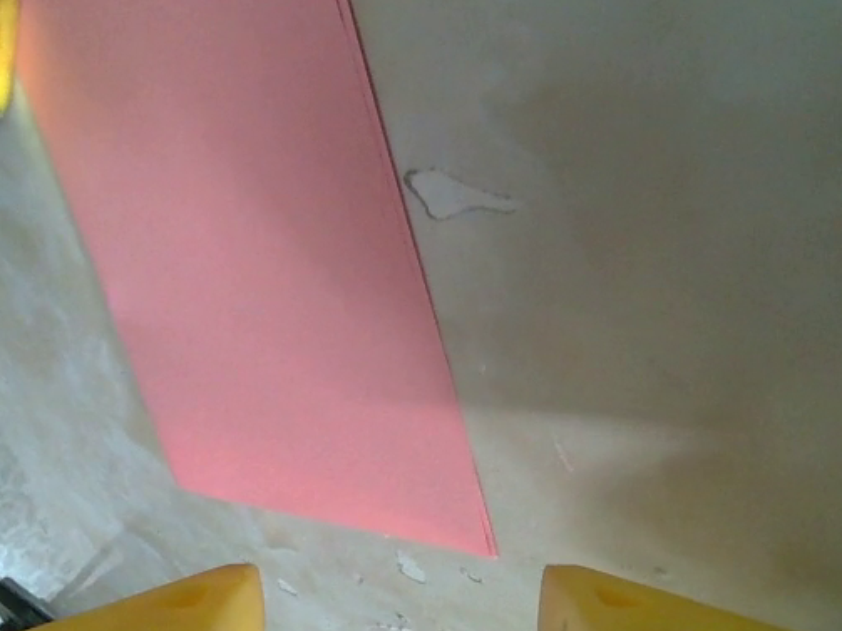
- fingertip plane to the pink sheet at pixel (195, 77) (centimetres): 4.9
- lateral correction for the pink sheet: left
- the pink sheet vertical alignment error from the tool axis, hand camera (centimetres; count up as positive): 6.6
